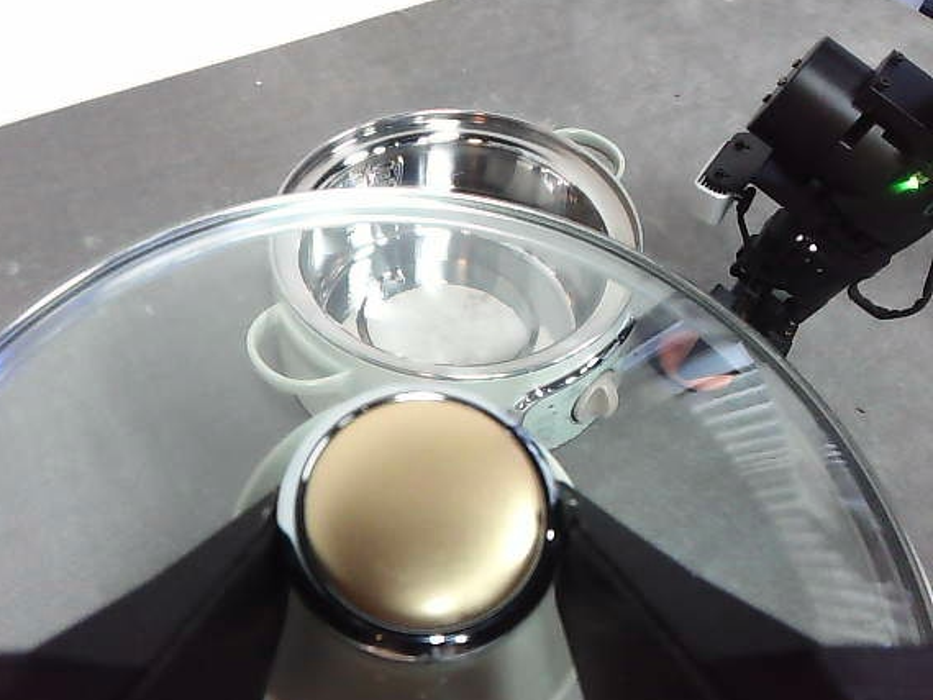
Operator: Which would a lidar pulse from the camera bounce back from later: the lid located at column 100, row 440 or the round knob?
[A] the round knob [B] the lid
Robot: B
Operator: If the robot clears objects from left to right in the image, which does it pick first, the round knob or the lid?
[A] the round knob [B] the lid
Robot: B
Operator: If you widened the canvas to add room next to the lid on the side away from the round knob, which edge would you extend, left or right?
[A] left [B] right
Robot: A
Operator: If a photographer sorted just the round knob and the lid into near and far layers, would the lid go in the foreground or the background?
[A] the background [B] the foreground
Robot: A
